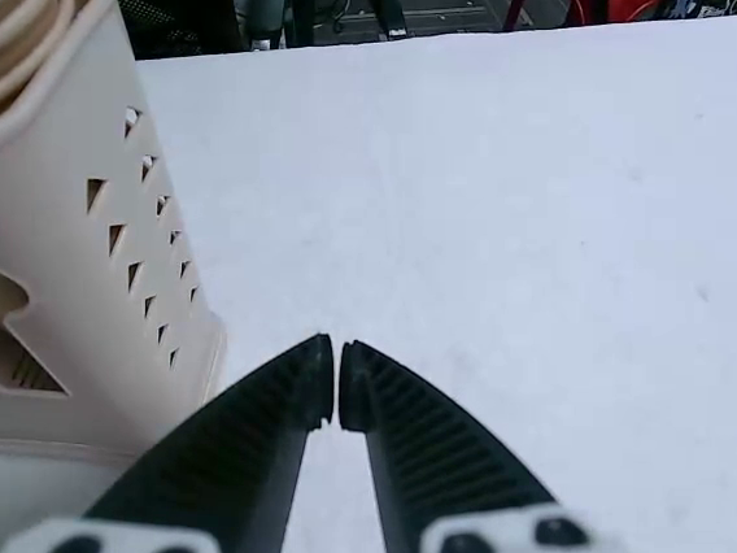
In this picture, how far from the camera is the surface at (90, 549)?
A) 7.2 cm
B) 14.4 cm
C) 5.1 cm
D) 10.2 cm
A
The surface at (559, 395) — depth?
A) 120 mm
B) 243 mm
B
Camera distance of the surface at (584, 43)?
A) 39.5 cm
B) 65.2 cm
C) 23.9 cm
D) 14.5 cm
A
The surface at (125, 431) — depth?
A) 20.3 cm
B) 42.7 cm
A
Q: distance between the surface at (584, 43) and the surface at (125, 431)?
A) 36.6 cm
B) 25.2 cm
A
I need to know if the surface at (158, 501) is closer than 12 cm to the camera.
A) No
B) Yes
B
